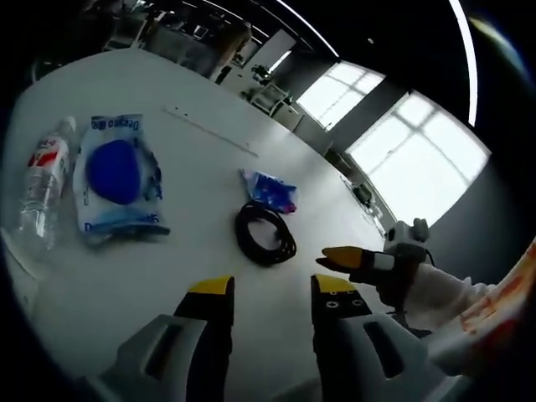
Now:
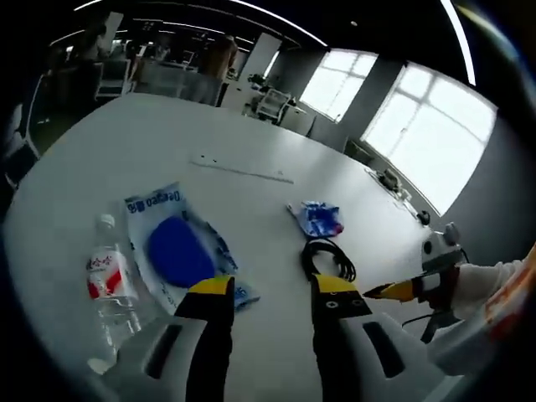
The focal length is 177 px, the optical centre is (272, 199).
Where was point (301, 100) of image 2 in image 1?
[298, 102]
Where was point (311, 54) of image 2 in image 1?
[320, 61]
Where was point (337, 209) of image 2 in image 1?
[293, 189]
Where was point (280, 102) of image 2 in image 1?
[276, 98]
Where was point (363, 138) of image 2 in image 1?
[348, 151]
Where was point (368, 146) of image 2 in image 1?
[351, 160]
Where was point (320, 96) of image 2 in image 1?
[317, 102]
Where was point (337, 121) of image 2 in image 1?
[327, 129]
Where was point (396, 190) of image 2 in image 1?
[368, 205]
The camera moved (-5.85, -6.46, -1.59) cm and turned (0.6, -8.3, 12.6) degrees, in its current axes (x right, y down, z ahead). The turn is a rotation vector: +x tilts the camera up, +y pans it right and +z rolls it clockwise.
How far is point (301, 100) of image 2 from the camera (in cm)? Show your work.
In image 1: (298, 102)
Lens distortion: too large to triangulate
Estimated depth ≈ 398.8 cm
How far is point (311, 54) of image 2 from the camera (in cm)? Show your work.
In image 1: (320, 61)
Lens distortion: too large to triangulate
Estimated depth ≈ 370.1 cm
